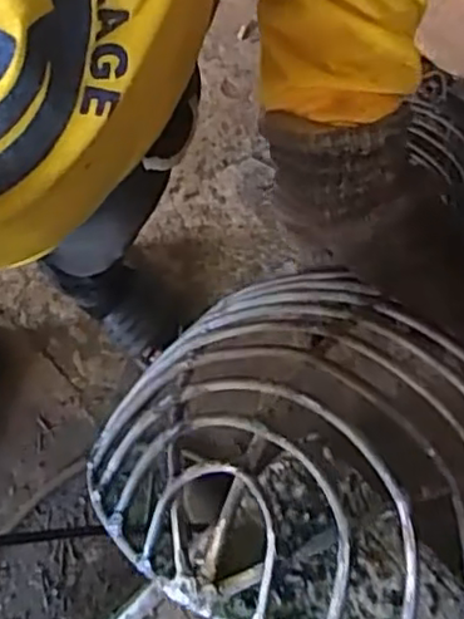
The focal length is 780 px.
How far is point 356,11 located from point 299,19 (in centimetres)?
2.9

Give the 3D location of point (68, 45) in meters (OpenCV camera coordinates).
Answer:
(-0.053, -0.086, 0.243)

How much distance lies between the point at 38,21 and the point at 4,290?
1039mm

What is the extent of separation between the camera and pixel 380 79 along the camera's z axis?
355 mm

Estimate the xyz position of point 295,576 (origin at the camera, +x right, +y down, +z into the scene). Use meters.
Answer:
(0.024, 0.103, 0.323)

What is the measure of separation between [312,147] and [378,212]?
4.4 cm

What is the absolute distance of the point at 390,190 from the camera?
37.6 cm

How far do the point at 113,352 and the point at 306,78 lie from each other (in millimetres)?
907

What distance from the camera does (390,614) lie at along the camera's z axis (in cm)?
32.4

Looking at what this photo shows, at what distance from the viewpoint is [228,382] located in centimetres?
33.7

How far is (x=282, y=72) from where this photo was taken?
374 mm

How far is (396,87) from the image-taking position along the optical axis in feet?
1.169

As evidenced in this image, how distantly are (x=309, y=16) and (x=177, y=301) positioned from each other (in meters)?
0.884

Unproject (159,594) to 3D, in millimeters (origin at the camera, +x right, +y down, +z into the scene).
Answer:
(-29, 109, 316)

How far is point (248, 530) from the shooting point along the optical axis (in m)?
0.321

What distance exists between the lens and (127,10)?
252 mm

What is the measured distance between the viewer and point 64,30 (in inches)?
9.37

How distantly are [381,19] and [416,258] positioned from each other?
0.369ft
